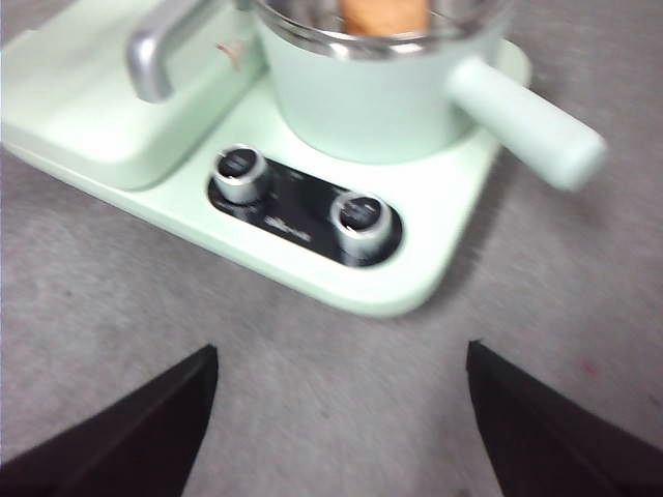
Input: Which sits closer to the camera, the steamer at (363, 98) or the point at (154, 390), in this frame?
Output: point at (154, 390)
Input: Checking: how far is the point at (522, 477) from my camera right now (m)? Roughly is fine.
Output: 0.09
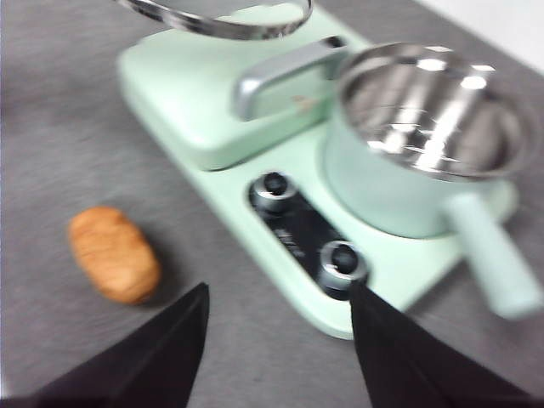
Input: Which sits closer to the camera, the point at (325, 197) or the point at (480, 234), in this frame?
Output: point at (480, 234)
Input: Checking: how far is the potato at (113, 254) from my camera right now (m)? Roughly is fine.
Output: 0.31
